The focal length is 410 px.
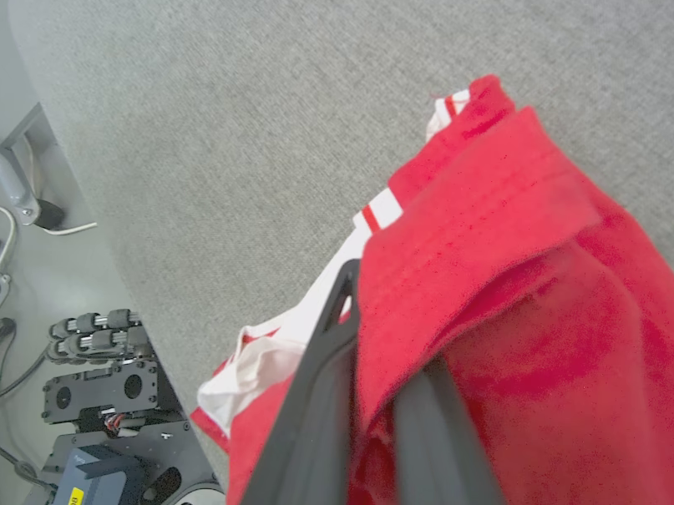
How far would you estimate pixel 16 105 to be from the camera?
88.2 centimetres

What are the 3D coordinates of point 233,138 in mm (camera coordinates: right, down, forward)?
(-52, -58, 209)

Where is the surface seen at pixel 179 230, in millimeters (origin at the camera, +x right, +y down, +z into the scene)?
(-82, -12, 217)

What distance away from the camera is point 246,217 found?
0.196 m

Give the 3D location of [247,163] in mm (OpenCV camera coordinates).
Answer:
(-44, -44, 202)

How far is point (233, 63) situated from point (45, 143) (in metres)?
0.956

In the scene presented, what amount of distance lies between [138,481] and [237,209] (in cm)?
38.8

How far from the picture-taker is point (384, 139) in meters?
0.170

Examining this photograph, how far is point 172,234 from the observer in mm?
219

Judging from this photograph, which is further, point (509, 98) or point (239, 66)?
point (239, 66)

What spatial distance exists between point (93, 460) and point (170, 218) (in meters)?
0.368

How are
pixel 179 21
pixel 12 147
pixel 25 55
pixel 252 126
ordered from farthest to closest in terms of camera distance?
1. pixel 12 147
2. pixel 25 55
3. pixel 179 21
4. pixel 252 126

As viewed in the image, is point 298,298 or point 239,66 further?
point 239,66

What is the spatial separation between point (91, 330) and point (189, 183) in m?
0.321

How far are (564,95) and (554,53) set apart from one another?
1.9cm

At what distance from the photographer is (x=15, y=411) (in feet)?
2.505

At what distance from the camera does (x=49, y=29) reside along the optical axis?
31.8 centimetres

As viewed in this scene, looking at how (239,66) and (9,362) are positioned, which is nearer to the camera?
(239,66)

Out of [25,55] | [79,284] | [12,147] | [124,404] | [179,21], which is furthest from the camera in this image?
[12,147]

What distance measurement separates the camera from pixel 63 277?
0.807 metres

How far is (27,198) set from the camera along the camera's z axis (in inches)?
34.09

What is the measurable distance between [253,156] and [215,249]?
4.9 centimetres

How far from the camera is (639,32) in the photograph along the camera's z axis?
0.138 metres
